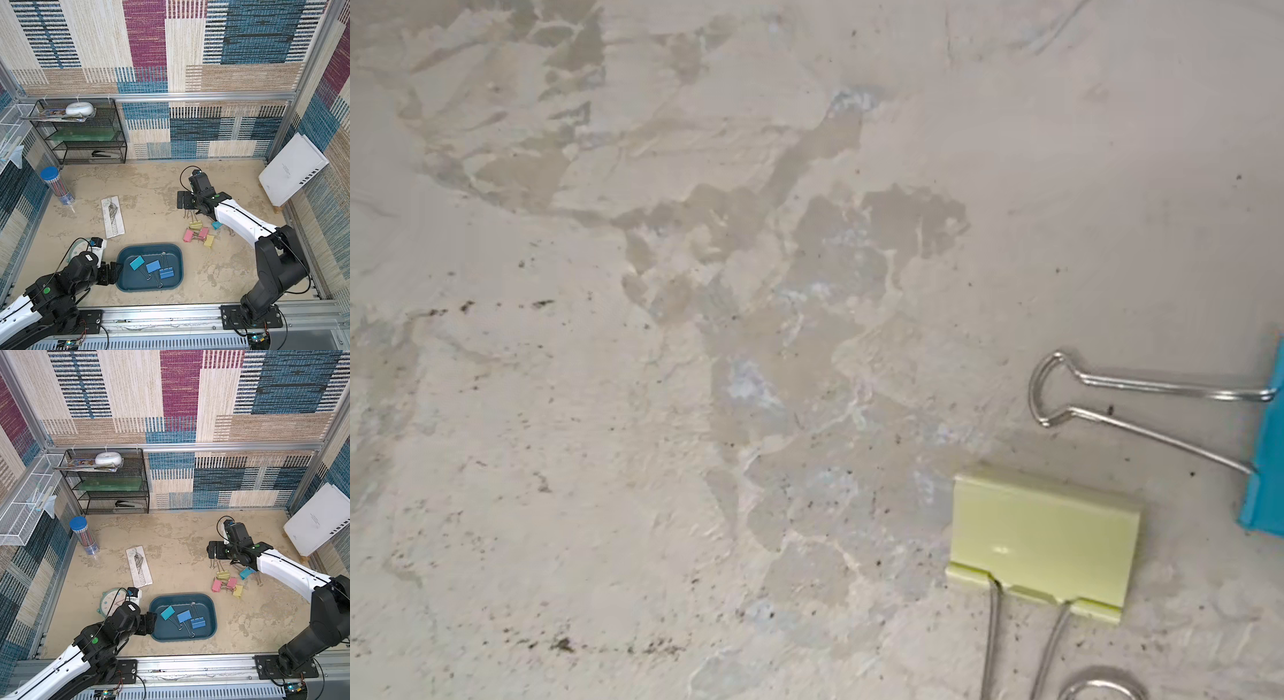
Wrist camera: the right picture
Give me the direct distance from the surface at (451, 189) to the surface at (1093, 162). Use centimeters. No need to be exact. 26
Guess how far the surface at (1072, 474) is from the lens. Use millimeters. 220
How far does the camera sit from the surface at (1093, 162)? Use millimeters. 251
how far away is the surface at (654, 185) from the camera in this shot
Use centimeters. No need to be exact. 31
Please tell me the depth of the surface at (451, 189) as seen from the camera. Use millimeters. 349
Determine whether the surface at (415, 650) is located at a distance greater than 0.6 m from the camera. No
